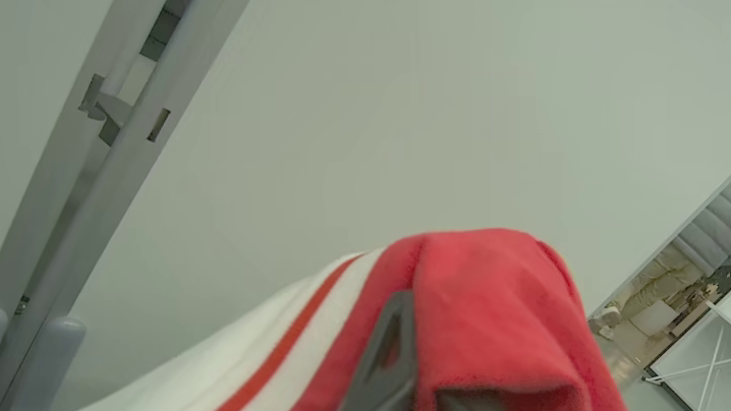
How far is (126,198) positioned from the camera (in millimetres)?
498

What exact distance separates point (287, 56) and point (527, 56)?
282 mm

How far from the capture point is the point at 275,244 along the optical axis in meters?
0.59

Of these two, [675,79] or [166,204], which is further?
[675,79]

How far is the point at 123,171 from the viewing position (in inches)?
19.07

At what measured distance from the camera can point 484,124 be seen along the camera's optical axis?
24.41 inches

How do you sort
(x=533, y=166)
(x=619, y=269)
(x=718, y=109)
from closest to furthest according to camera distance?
(x=533, y=166)
(x=718, y=109)
(x=619, y=269)

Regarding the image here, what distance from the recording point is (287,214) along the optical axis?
576 millimetres

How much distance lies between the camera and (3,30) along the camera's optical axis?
392 mm

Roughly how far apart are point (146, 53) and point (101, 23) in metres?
0.04

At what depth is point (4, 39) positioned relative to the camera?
39.6cm

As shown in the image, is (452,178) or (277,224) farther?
(452,178)

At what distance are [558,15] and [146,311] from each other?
0.57 metres

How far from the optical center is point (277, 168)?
54.2cm

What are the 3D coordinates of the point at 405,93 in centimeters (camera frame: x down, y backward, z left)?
(-11.9, -55.2, -4.5)

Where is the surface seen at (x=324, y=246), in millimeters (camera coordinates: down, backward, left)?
(52, -623, 50)

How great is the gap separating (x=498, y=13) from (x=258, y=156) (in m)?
0.29
